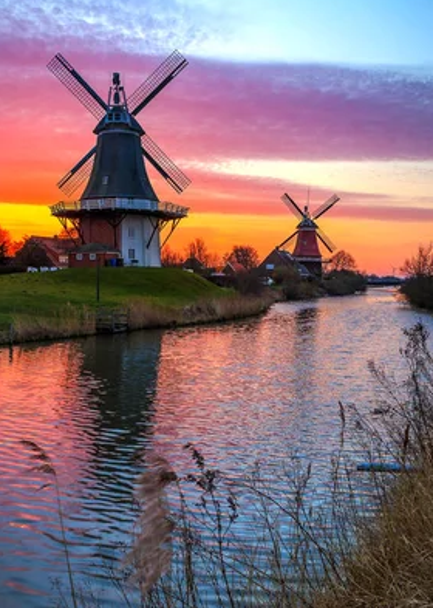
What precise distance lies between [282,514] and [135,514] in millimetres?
1729

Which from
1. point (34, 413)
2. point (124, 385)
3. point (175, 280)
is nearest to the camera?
point (34, 413)

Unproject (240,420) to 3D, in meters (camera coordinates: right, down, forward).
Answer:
(0.46, 2.23, 14.46)

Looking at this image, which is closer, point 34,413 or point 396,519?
point 396,519

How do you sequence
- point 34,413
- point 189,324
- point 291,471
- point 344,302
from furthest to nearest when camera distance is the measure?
point 344,302, point 189,324, point 34,413, point 291,471

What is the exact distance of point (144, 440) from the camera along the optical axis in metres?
13.0

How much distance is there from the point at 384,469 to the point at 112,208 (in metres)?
51.5

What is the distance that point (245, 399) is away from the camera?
1692 cm

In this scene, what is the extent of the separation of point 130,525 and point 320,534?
2.53m

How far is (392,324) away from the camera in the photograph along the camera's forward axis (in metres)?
41.4

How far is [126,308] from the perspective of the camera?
3770cm

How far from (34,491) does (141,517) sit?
730 centimetres

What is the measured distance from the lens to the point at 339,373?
20.7 metres

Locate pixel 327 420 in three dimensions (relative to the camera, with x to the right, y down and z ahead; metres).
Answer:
(2.05, 2.16, 14.05)

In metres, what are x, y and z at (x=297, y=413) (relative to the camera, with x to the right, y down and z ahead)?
(1.60, 2.17, 14.87)

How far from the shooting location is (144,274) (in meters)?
56.0

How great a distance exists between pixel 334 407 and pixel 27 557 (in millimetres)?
9202

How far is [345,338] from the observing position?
32.8 m

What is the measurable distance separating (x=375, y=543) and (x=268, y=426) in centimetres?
886

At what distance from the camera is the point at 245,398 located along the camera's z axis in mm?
17139

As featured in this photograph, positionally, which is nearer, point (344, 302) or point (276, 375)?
point (276, 375)

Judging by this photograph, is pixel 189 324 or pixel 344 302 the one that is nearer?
pixel 189 324

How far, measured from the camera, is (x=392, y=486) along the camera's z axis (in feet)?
21.0
